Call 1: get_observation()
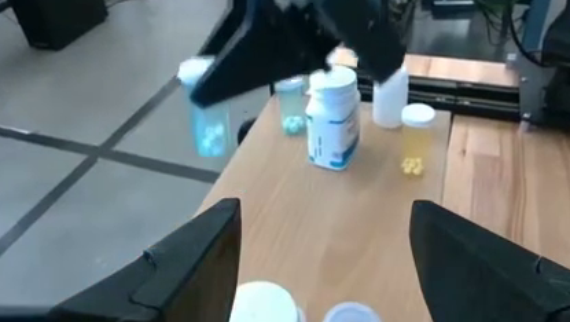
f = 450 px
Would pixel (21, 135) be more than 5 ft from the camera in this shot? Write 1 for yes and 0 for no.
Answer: 1
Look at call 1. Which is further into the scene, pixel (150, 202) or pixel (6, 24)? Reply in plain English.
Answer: Measured from the camera, the farther of pixel (150, 202) and pixel (6, 24) is pixel (6, 24).
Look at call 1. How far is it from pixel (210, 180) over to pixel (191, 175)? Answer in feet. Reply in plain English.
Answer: Taking depth into account, pixel (210, 180) and pixel (191, 175) are 0.3 ft apart.
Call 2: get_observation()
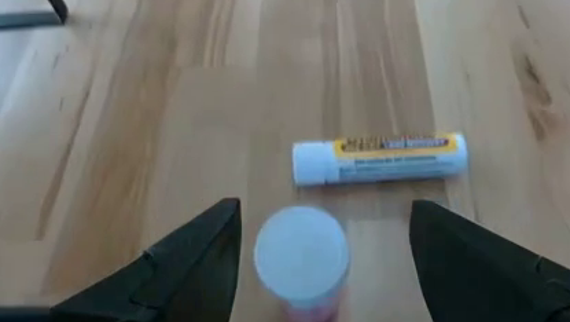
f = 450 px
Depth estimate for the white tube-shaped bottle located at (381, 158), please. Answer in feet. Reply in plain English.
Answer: The depth of the white tube-shaped bottle located at (381, 158) is 0.6 ft.
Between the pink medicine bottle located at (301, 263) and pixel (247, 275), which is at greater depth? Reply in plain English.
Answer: Checking the pink medicine bottle located at (301, 263) against pixel (247, 275), the farther from the camera turns out to be pixel (247, 275).
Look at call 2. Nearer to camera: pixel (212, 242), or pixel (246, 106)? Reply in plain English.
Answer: Of pixel (212, 242) and pixel (246, 106), the lower depth value goes to pixel (212, 242).
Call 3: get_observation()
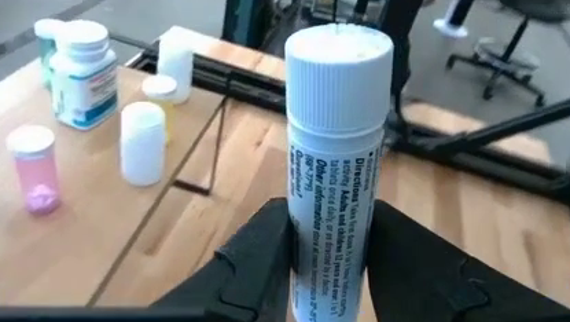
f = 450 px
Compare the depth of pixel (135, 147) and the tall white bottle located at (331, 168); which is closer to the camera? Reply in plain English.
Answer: Of the tall white bottle located at (331, 168) and pixel (135, 147), the one nearer the lens is the tall white bottle located at (331, 168).
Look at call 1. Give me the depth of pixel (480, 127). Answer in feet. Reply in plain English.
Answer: From where the picture was taken, pixel (480, 127) is about 2.2 ft away.
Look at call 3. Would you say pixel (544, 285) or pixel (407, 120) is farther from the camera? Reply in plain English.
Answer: Out of pixel (544, 285) and pixel (407, 120), the one further from the camera is pixel (407, 120).
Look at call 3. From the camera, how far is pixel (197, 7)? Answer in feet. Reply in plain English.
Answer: Pixel (197, 7) sits 9.5 ft from the camera.
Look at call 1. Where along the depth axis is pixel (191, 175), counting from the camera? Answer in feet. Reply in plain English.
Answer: Seen from the camera, pixel (191, 175) lies at a depth of 6.2 ft.
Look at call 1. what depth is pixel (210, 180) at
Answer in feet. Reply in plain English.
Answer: The depth of pixel (210, 180) is 6.1 ft.
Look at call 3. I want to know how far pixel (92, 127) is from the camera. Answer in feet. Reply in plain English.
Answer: The distance from the camera to pixel (92, 127) comes out to 1.3 ft.
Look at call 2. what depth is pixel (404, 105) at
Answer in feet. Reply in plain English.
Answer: The depth of pixel (404, 105) is 0.7 ft.
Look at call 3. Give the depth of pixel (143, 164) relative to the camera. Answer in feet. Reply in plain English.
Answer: The camera is separated from pixel (143, 164) by 1.1 ft.
